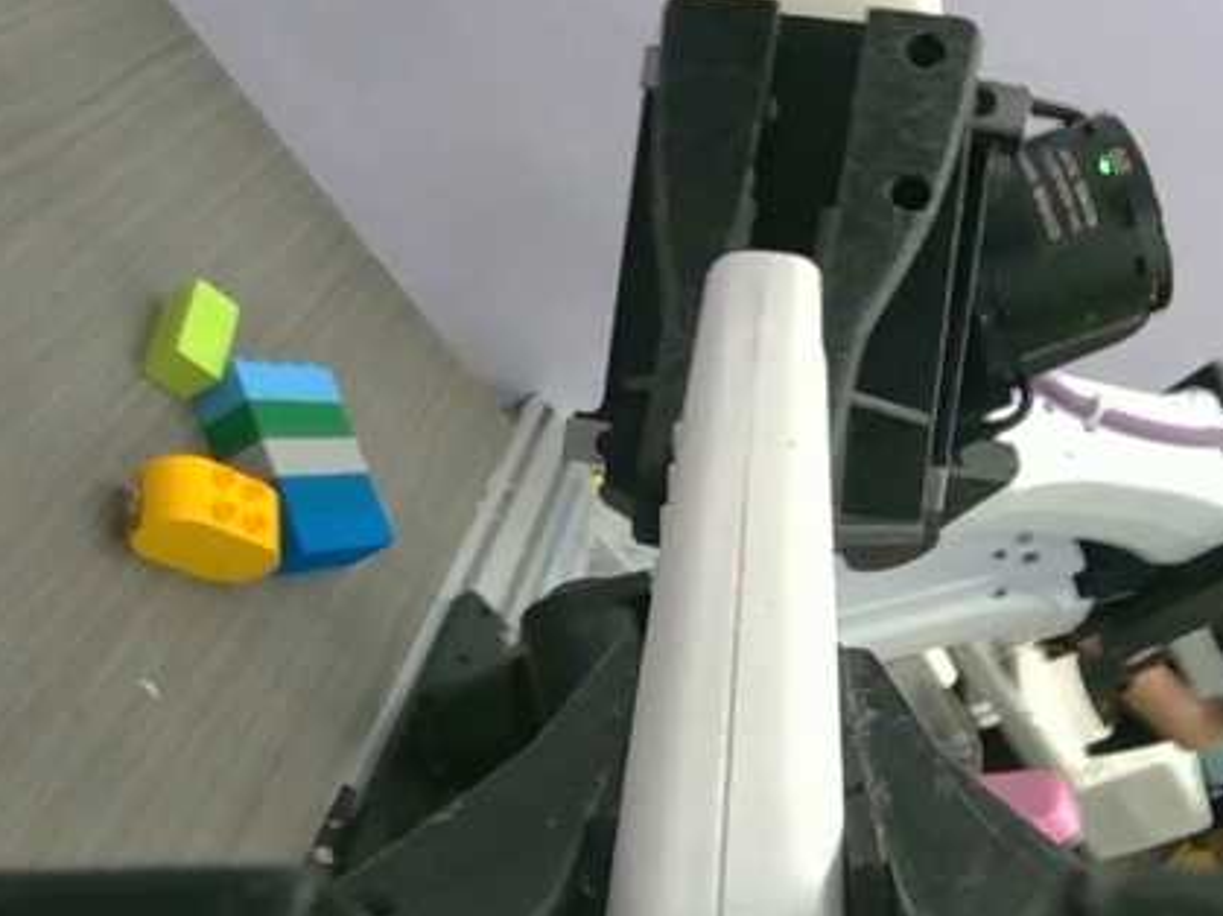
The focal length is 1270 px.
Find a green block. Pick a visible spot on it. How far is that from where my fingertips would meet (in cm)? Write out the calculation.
Where the fingertips would meet: pixel (725, 661), depth: about 14.9 cm
Green block: pixel (191, 348), depth: about 57.3 cm
Forward = object depth - fingertip depth = 57.3 - 14.9 = 42.4 cm
Right of the fingertips: about -25.3 cm
Down from the fingertips: about -9.0 cm
Total distance = sqrt(forward^2 + right^2 + down^2) = sqrt(42.4^2 + (-25.3)^2 + (-9.0)^2) = 50.2 cm
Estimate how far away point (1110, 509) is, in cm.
49.8
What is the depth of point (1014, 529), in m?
0.52
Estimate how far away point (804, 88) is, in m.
0.25
